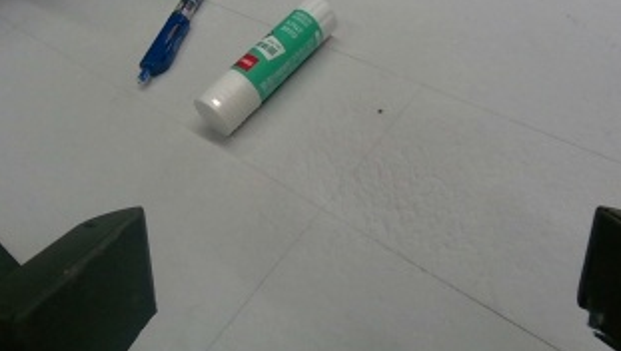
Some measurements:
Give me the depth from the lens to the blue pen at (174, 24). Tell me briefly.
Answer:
Close to 29.4 cm.
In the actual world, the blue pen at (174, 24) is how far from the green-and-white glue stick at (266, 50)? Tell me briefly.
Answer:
About 9.1 cm.
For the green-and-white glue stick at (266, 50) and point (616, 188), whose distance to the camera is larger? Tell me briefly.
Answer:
Probably the green-and-white glue stick at (266, 50).
